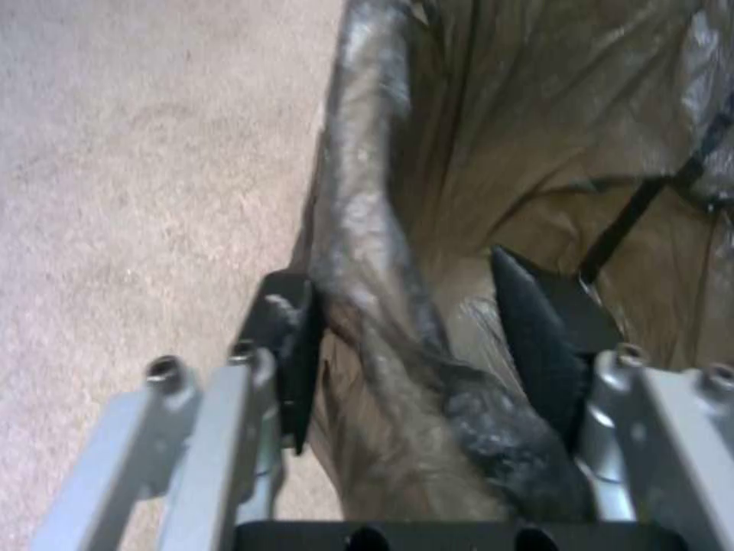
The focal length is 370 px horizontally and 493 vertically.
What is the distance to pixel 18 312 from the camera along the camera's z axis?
12.00 inches

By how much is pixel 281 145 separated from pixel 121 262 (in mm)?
170

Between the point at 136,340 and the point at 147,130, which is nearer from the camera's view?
the point at 136,340

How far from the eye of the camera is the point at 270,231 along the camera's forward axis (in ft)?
1.157

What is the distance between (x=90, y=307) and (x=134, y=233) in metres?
0.060

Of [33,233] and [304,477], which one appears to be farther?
[33,233]

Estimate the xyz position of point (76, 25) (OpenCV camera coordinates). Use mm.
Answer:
(-336, -223, 429)

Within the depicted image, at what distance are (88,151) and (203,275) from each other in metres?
0.166

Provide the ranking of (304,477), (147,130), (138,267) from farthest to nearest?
(147,130) → (138,267) → (304,477)

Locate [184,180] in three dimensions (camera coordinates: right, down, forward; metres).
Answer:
(-0.179, -0.075, 0.366)

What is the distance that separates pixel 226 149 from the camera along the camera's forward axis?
0.383m

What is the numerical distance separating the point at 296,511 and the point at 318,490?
0.020 meters

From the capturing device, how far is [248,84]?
0.417 metres

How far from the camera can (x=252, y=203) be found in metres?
0.362

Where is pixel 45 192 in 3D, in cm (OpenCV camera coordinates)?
(-30.1, -6.3, 34.7)

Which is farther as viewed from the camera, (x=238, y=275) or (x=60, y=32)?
(x=60, y=32)

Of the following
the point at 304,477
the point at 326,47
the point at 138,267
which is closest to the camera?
the point at 304,477

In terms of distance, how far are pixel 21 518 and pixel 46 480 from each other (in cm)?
2.0

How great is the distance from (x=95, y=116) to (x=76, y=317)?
172mm

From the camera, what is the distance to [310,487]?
0.281m

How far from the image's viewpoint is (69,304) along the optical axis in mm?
311

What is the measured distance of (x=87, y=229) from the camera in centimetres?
33.7

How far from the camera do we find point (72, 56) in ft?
1.348
